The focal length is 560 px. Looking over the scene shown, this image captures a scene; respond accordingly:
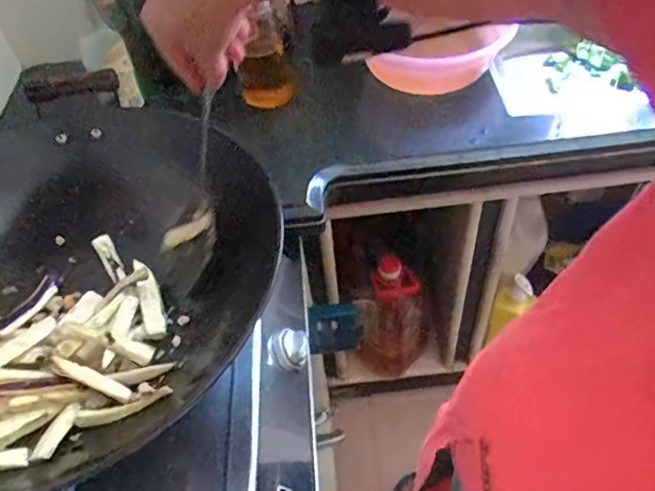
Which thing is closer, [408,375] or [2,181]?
[2,181]

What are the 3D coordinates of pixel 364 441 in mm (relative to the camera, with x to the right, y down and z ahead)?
(85, 455, 1294)

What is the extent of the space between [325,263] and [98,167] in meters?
0.441

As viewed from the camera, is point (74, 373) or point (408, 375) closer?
point (74, 373)

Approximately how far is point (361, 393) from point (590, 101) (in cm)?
83.1

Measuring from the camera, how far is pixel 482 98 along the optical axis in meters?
0.863

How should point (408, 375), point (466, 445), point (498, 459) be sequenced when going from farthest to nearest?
point (408, 375) → point (466, 445) → point (498, 459)

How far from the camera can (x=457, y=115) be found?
0.836 meters

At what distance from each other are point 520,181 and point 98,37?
2.193 feet

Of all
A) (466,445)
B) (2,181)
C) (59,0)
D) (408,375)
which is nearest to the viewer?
(466,445)

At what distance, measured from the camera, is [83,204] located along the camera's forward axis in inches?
27.21

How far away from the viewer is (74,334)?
544 millimetres

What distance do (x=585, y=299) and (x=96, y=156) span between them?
23.85 inches

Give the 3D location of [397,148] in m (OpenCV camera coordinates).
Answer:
(0.111, -0.153, 0.882)

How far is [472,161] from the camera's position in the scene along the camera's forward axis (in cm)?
81.1

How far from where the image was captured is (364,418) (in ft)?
4.322

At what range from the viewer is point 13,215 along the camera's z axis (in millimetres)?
659

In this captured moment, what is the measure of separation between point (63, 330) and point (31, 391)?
0.207 ft

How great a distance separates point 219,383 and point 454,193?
0.493 m

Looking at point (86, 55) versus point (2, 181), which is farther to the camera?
point (86, 55)

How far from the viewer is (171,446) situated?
526 mm

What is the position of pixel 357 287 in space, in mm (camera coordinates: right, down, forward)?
(63, 87, 1164)

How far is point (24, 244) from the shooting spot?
0.663m
